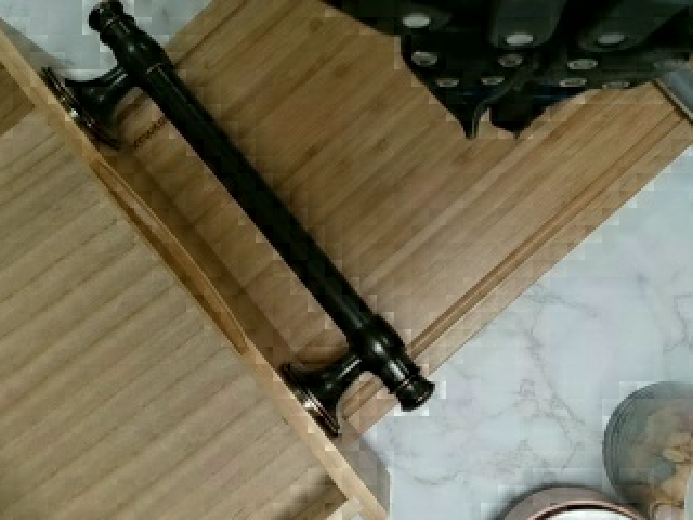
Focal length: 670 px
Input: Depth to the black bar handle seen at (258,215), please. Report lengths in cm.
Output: 40.4
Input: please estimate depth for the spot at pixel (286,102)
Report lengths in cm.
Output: 46.7
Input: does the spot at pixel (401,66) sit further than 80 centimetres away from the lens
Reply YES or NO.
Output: NO
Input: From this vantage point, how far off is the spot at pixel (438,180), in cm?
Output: 45.5
